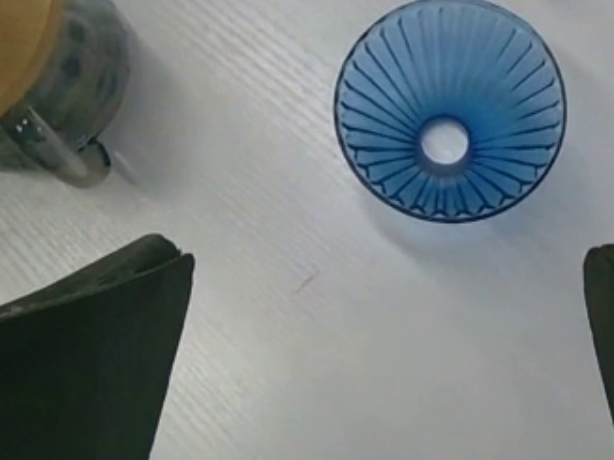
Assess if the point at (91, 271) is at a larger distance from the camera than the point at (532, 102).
No
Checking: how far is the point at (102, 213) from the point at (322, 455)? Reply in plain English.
roughly 16 centimeters
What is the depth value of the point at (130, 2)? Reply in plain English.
Maybe 40 centimeters.
